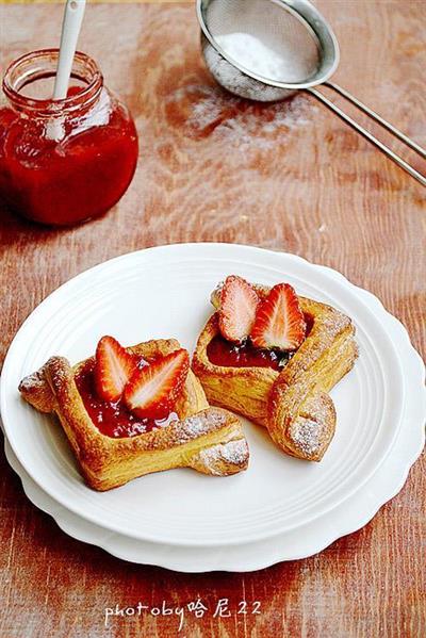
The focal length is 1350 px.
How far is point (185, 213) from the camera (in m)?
0.906
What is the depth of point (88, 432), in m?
0.687
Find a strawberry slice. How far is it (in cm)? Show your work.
Location: (158, 386)
Edge pixels: (133, 412), (186, 352)
Span in pixels = sqrt((186 - 133)**2 + (412 - 352)**2) = 80 px
Physical span ~ 4.2 cm
Distance = focal length * physical span / span in pixels = 1350 * 4.2 / 80 = 70.9 cm
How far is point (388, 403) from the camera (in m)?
0.732
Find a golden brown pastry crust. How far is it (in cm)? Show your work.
Location: (145, 450)
Edge pixels: (21, 394), (247, 454)
Span in pixels = sqrt((247 - 21)**2 + (454 - 394)**2) = 234 px
Physical span ~ 12.0 cm
Distance = focal length * physical span / span in pixels = 1350 * 12.0 / 234 = 69.2 cm
